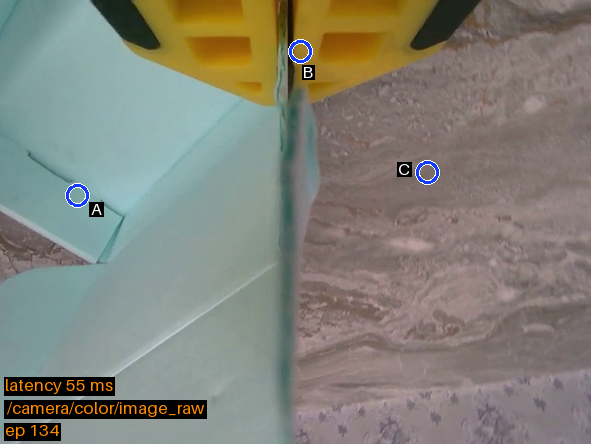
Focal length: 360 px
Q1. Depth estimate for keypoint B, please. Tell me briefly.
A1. Keypoint B appears at a camera distance of 2.5 in.

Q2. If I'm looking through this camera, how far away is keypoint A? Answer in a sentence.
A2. Relative to the camera, keypoint A sits at a depth of 8.3 in.

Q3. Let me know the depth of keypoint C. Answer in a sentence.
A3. By my estimate, keypoint C is 8.8 in from the camera.

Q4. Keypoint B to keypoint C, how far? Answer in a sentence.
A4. The distance separating keypoint B and keypoint C is roughly 7.1 in.

